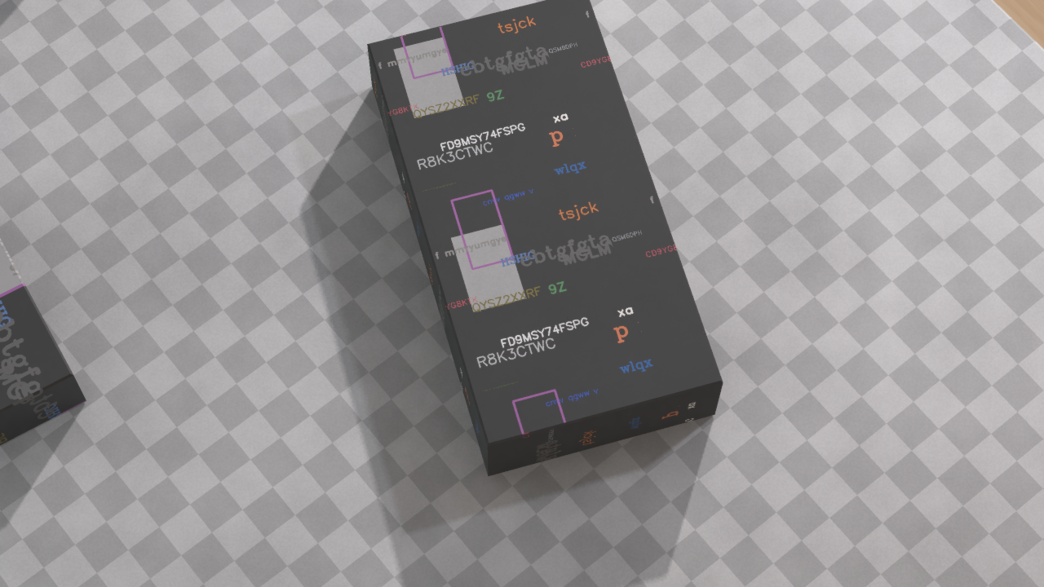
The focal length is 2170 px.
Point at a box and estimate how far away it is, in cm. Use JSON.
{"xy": [541, 233], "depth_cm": 81.8}
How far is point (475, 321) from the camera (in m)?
0.80
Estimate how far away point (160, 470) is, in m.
0.82
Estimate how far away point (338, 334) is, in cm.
83.9
